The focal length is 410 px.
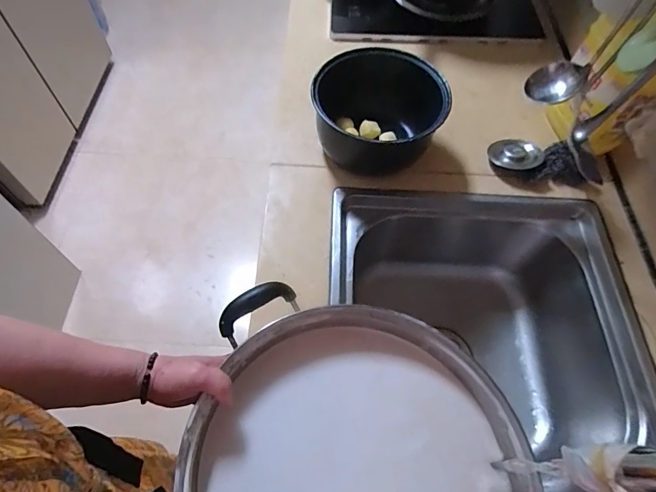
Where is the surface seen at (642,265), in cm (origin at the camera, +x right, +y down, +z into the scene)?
(46.0, 2.8, 64.9)

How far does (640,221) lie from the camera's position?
0.671 m

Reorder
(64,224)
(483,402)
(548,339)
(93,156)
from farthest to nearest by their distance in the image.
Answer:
(93,156) → (64,224) → (548,339) → (483,402)

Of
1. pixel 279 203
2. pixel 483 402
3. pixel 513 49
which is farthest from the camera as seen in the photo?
pixel 513 49

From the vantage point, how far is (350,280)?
628 mm

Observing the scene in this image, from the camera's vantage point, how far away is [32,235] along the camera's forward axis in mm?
1130

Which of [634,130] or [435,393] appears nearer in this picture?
[435,393]

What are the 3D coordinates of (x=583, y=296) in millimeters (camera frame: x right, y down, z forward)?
(382, 76, 657)

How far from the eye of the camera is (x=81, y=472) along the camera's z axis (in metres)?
0.277

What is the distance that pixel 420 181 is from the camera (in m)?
0.702

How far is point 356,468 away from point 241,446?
12.7 centimetres

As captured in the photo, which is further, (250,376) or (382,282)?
(382,282)

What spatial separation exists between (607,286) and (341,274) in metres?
0.392

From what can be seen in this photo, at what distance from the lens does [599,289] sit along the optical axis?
64.6 centimetres

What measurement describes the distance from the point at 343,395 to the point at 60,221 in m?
1.462

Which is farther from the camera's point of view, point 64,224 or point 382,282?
point 64,224

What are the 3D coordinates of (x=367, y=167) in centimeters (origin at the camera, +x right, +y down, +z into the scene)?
(6.4, -13.1, 69.5)

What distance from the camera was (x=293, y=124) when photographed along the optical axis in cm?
76.4

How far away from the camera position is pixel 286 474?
45.3 centimetres

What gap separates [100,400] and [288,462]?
0.692 feet

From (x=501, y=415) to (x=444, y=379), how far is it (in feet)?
0.216

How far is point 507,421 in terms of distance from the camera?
0.433 m

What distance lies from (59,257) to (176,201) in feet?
1.531
